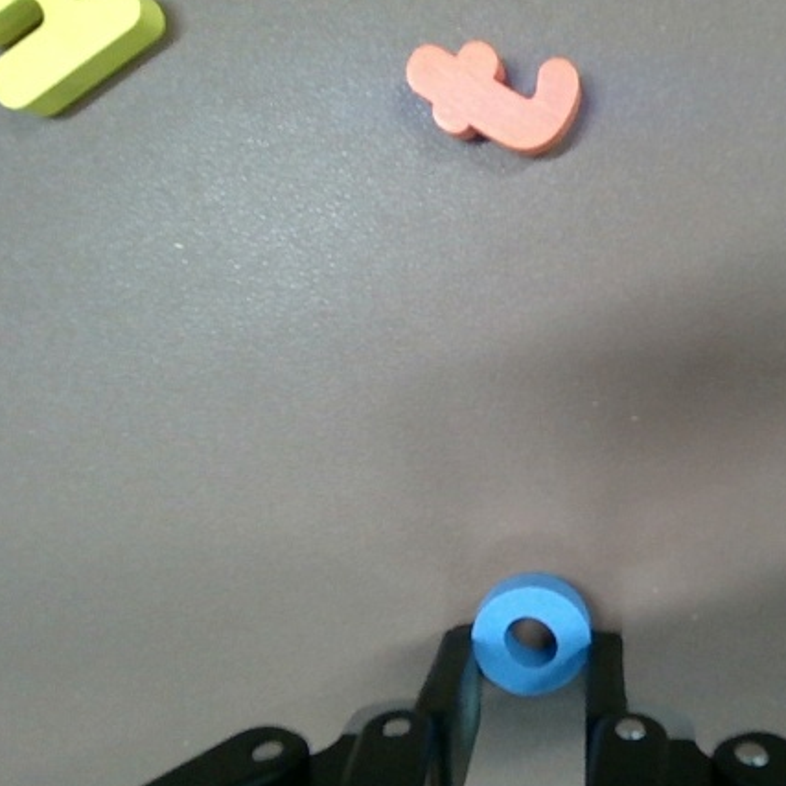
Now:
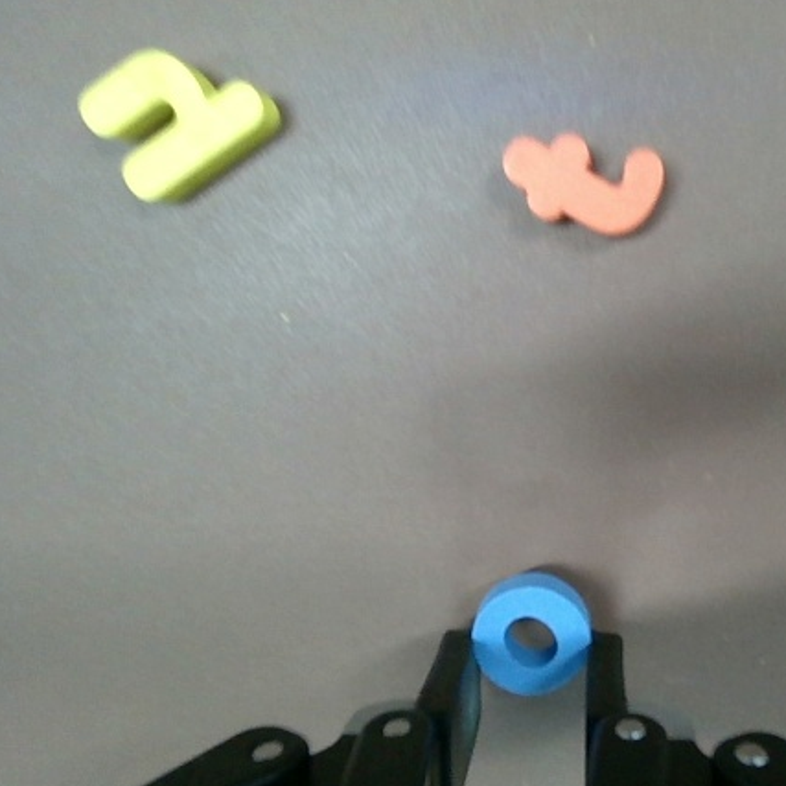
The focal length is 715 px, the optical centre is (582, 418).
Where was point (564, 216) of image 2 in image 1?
[474, 132]
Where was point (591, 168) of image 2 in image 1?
[502, 79]
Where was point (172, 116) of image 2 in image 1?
[41, 17]
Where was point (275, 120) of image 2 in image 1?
[157, 23]
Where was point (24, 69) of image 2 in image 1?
out of view
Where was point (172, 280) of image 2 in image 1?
[54, 205]
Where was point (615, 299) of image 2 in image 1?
[533, 223]
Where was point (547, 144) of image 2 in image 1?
[454, 53]
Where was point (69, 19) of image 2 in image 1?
out of view
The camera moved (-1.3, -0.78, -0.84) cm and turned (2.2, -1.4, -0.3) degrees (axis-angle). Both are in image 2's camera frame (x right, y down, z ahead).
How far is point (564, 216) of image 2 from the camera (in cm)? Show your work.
In image 1: (474, 132)
Lens distortion: small
Without the rotation = (474, 132) rotated by (-2.2, 1.4, 0.3) degrees = (495, 164)
Disparity in x = 495 - 564 = -69 px
Pixels from centre = 495 - 582 = -87 px
Depth = (focal length × move right - pixels from centre × move ahead) / disparity = (715 × (-1.3) - (-87) × (-0.84)) / (-69) = (-929.5 - 73.08) / (-69) = -1002.58 / (-69) = 14.5 cm
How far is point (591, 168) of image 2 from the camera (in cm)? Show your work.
In image 1: (502, 79)
Lens distortion: small
Without the rotation = (502, 79) rotated by (-2.2, 1.4, 0.3) degrees = (523, 112)
Disparity in x = 523 - 591 = -68 px
Pixels from centre = 523 - 582 = -59 px
Depth = (focal length × move right - pixels from centre × move ahead) / disparity = (715 × (-1.3) - (-59) × (-0.84)) / (-68) = (-929.5 - 49.56) / (-68) = -979.06 / (-68) = 14.4 cm
